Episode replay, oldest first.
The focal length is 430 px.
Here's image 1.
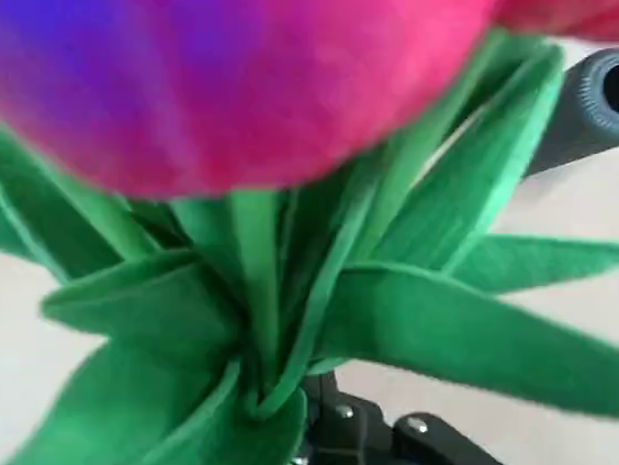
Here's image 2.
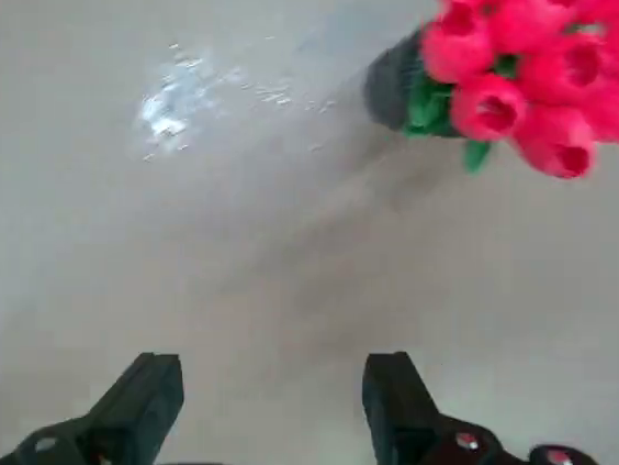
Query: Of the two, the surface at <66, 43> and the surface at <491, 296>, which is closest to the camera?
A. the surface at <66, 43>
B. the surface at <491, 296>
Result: A.
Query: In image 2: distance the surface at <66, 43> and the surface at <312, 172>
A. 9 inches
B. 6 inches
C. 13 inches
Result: C.
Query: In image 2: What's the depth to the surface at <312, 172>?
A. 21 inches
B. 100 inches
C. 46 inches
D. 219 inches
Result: A.
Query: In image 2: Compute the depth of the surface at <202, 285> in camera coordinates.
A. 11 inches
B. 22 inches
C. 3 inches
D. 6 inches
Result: B.
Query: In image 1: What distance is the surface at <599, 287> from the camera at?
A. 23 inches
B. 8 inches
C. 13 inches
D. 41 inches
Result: A.
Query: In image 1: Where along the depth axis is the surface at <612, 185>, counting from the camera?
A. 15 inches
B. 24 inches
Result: B.
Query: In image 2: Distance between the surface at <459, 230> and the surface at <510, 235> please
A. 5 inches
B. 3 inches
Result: B.
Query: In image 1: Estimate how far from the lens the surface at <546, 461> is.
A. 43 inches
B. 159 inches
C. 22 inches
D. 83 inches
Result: C.
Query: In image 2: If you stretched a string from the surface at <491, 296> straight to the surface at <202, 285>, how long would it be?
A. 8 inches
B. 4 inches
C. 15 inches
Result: C.
